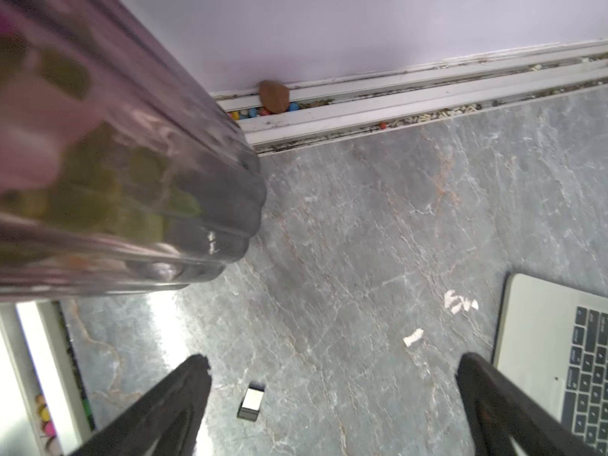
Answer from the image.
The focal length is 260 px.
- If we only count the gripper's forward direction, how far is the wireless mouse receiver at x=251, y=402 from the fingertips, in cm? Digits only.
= 4.8
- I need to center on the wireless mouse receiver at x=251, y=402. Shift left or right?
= left
